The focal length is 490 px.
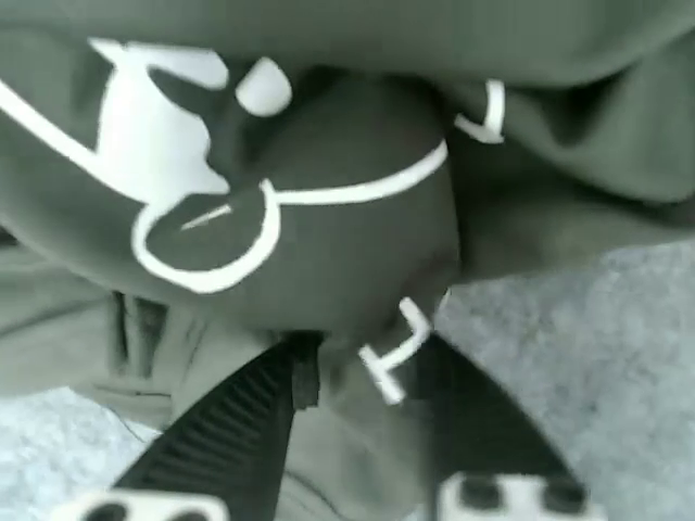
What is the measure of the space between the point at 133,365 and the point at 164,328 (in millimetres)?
14

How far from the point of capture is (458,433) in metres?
0.091

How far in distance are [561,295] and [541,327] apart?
11mm

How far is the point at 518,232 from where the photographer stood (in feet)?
0.395

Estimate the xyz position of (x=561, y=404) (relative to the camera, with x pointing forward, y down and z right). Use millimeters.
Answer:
(154, 44, 67)

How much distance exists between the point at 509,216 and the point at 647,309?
5.8 centimetres

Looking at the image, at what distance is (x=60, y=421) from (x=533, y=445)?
5.86 inches

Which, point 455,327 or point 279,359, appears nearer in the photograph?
point 279,359

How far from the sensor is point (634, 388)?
0.495ft

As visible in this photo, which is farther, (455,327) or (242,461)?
(455,327)

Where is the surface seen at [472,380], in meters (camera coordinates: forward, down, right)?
(0.108, 0.026, 0.028)

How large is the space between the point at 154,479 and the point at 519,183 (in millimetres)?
100

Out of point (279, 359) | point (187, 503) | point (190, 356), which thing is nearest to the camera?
point (187, 503)

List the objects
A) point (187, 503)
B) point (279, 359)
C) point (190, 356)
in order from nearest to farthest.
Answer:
point (187, 503) < point (279, 359) < point (190, 356)

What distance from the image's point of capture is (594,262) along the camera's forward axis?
0.458 ft

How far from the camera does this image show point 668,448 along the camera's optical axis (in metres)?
0.157

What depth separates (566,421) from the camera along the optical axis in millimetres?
155

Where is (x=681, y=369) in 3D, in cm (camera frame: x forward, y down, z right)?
(14.9, 3.3, 10.2)

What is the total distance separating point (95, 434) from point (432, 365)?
119mm

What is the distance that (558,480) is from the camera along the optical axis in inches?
3.07

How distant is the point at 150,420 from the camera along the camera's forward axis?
151 mm

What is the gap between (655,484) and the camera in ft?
0.530
